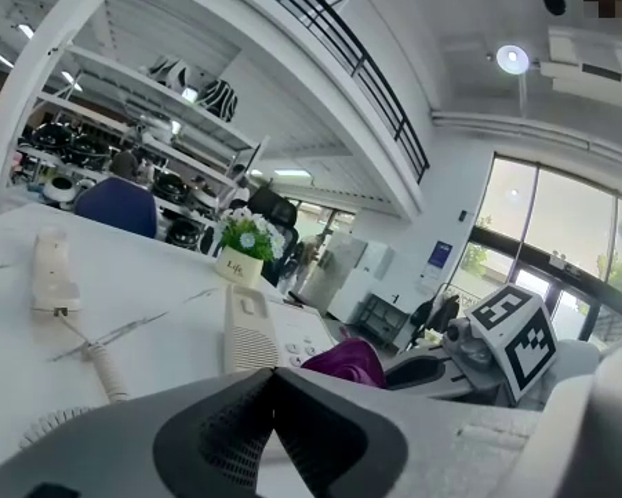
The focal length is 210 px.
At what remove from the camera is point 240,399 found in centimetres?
6.7

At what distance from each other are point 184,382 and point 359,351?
0.558 feet

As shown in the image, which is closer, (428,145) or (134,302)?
(134,302)

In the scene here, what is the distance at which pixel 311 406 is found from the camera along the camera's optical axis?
0.07m

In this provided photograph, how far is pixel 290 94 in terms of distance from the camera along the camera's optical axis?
2355 millimetres

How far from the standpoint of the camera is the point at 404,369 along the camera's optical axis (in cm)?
20.9

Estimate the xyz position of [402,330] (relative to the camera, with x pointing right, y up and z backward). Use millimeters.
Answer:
(1562, -1335, -3307)

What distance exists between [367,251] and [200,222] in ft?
9.99

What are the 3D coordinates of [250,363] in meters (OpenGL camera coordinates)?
(-0.054, -0.108, -0.173)

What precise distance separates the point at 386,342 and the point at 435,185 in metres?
3.06

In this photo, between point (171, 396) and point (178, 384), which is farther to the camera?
point (178, 384)

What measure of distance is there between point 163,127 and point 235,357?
1.89 m

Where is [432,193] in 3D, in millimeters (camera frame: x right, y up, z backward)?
(2360, 1069, -3839)

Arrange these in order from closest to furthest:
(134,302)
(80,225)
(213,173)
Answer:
(134,302), (80,225), (213,173)

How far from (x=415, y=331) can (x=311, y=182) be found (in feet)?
12.73

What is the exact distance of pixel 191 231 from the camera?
1717 millimetres

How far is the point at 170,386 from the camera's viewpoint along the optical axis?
0.14 meters

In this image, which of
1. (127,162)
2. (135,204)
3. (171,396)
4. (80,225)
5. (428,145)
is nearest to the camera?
(171,396)

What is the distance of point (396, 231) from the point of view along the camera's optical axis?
13.240 ft

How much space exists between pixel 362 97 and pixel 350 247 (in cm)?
268.7

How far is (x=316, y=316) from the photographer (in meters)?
0.33

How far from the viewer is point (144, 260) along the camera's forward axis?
1.105 ft

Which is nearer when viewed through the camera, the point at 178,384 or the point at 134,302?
the point at 178,384
